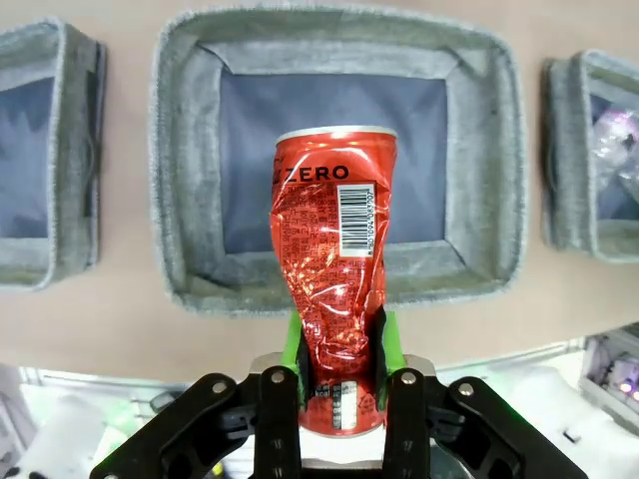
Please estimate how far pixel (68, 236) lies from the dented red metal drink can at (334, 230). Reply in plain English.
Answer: distance from pixel (68, 236) to the dented red metal drink can at (334, 230) is roughly 0.232 m
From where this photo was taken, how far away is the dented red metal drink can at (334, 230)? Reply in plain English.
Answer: The depth at the dented red metal drink can at (334, 230) is 0.129 m.
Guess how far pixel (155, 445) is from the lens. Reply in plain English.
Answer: Pixel (155, 445) lies at roughly 0.077 m from the camera.
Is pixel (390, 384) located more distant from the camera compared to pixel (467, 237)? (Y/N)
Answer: N
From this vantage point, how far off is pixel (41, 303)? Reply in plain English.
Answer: Pixel (41, 303) lies at roughly 0.299 m from the camera.
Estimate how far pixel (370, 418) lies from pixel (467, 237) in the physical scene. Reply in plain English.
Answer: The Euclidean distance from pixel (467, 237) to pixel (370, 418) measures 0.233 m.
